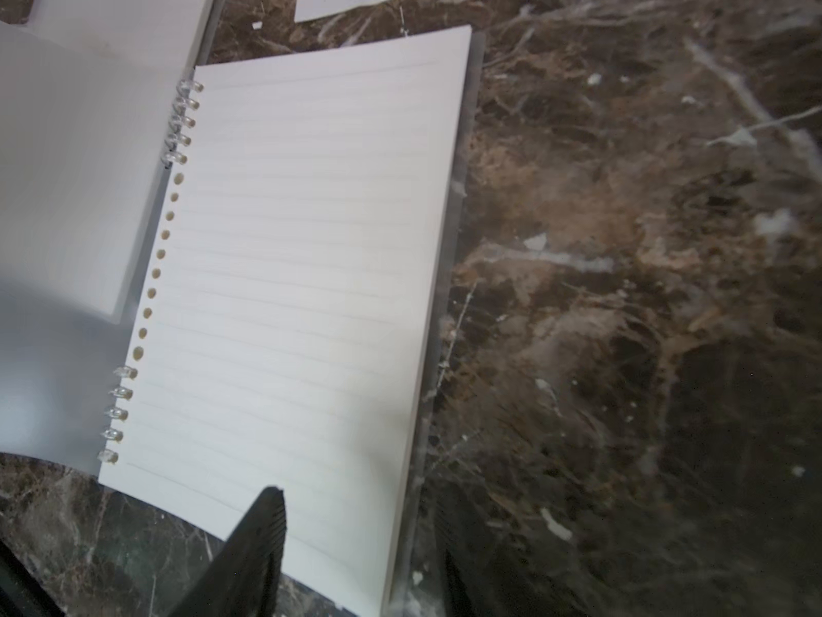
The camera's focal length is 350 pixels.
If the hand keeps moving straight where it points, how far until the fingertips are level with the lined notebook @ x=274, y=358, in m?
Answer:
0.061 m.
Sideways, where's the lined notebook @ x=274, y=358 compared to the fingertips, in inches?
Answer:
Left by 1.5 in.
